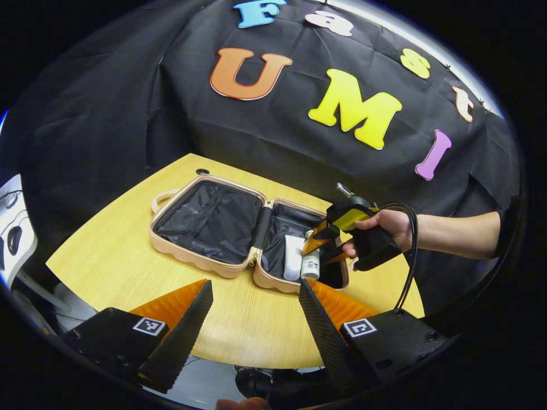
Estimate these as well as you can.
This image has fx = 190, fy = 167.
**At which pixel can you see the suitcase, and how far away, in m? (Use 'none' if it's out of view.)**
(171, 250), 0.278 m

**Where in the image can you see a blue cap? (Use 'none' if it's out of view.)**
none

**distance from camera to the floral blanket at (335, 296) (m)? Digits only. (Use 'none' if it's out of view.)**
none

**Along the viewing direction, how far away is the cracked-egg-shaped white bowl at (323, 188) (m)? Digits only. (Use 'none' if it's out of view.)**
none

